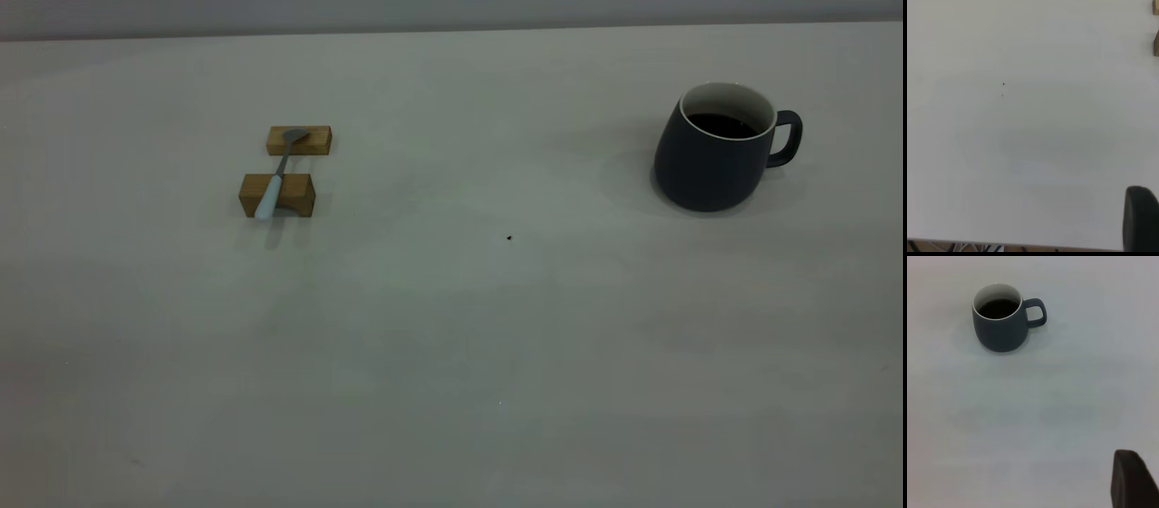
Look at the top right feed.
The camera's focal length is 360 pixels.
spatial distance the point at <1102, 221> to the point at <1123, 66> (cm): 24.3
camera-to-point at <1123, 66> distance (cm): 56.0
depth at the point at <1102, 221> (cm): 45.8
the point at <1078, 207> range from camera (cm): 46.7
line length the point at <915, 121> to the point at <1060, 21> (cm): 28.2
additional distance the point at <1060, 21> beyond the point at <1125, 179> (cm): 12.7
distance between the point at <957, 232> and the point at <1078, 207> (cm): 15.5
